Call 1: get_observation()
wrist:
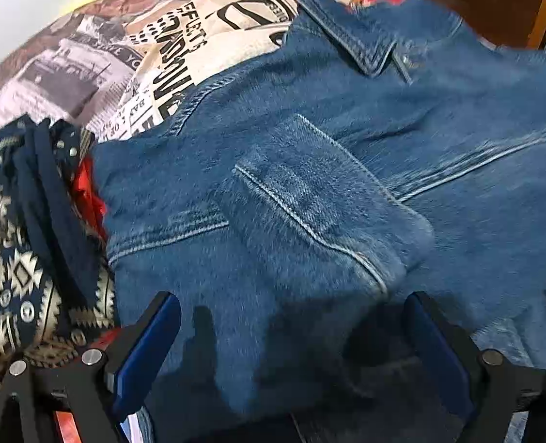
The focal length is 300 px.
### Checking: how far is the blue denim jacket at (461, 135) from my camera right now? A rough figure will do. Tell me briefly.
That's 16 cm.

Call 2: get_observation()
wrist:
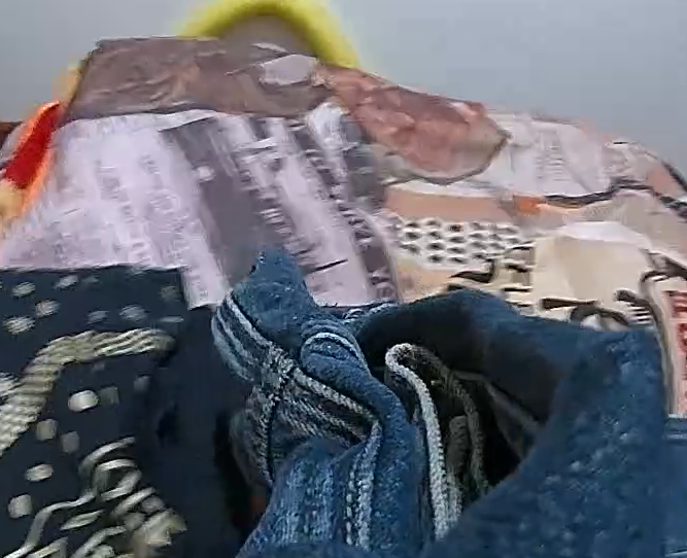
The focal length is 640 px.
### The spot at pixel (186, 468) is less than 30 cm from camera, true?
Yes.

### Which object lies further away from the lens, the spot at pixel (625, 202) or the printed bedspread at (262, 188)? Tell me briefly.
Looks like the spot at pixel (625, 202).

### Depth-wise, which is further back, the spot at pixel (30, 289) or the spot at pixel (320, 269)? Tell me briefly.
The spot at pixel (320, 269) is farther.

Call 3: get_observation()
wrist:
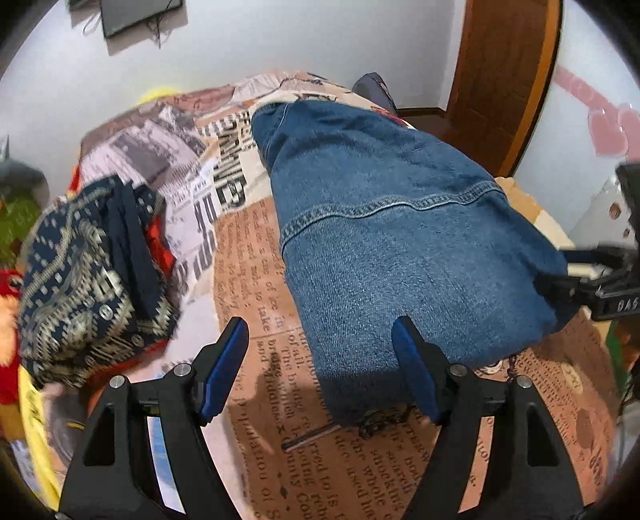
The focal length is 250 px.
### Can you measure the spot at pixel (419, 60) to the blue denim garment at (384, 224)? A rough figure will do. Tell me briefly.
I get 182 cm.

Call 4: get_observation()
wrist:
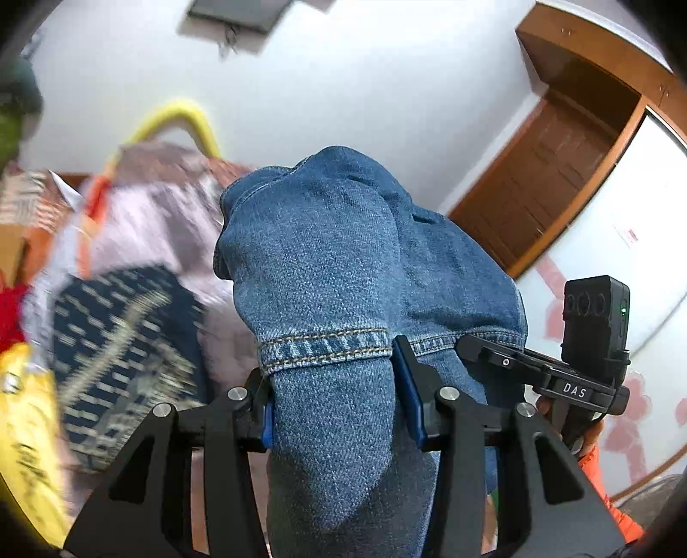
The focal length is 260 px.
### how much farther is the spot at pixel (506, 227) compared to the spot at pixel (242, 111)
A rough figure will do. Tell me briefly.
68 cm.

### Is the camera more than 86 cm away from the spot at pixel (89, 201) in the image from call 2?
No.

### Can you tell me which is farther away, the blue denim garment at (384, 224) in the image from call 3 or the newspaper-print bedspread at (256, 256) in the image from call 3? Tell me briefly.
The newspaper-print bedspread is deeper.

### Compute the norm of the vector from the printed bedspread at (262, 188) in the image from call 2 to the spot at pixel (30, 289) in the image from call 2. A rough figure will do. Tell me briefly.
Around 21 cm, point to point.

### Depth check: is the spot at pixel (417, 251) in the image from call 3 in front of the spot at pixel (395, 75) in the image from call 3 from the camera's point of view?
Yes.

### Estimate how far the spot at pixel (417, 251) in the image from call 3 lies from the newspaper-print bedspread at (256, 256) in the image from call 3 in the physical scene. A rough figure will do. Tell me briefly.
Straight line: 14 cm.

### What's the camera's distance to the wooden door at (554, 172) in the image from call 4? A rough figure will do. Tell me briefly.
Looks like 128 cm.

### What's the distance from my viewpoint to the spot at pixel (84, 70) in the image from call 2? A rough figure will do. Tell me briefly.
About 45 cm.

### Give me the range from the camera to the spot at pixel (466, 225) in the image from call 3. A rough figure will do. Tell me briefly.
Looks like 16 cm.

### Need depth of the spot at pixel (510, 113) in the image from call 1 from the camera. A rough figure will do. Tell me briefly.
Estimated at 17 cm.

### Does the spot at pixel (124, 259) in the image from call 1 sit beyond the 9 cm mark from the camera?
Yes.

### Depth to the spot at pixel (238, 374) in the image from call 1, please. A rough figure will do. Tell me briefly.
Looks like 11 cm.

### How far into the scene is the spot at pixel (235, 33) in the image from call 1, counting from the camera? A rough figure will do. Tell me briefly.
Close to 25 cm.

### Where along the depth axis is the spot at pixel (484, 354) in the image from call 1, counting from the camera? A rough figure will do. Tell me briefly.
6 cm, roughly.

